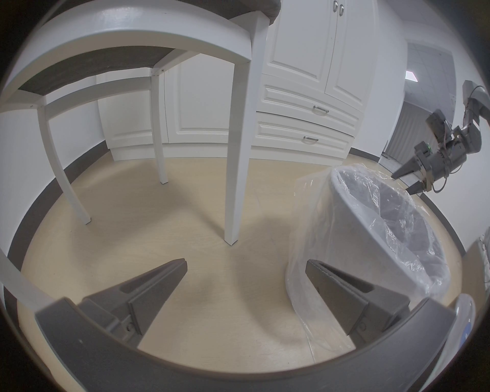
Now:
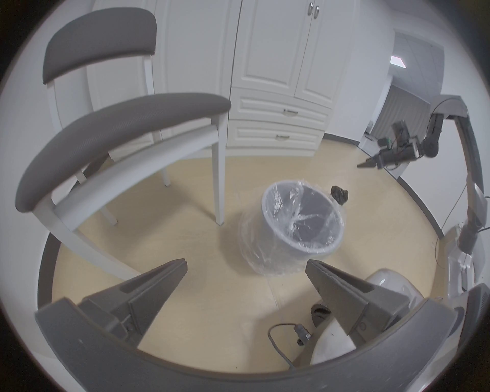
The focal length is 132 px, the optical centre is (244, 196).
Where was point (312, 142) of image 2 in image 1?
[341, 150]
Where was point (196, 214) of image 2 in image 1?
[195, 225]
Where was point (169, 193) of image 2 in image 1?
[163, 192]
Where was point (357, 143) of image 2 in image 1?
[378, 159]
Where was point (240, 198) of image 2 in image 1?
[262, 208]
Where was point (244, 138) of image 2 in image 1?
[267, 136]
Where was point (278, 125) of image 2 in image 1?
[306, 124]
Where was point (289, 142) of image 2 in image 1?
[316, 147]
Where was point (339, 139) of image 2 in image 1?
[360, 154]
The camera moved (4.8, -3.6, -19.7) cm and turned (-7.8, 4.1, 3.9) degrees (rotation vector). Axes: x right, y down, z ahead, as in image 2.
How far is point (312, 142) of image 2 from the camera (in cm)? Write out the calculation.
Match in image 1: (341, 150)
Lens distortion: too large to triangulate
Depth by eye: about 97.7 cm
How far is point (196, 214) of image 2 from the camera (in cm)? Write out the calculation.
Match in image 1: (195, 225)
Lens distortion: small
Without the rotation = (195, 225) rotated by (7.8, -4.1, -3.9) degrees = (187, 211)
Disparity in x = 187 - 196 = -9 px, too small to triangulate
Depth by eye: about 54.8 cm
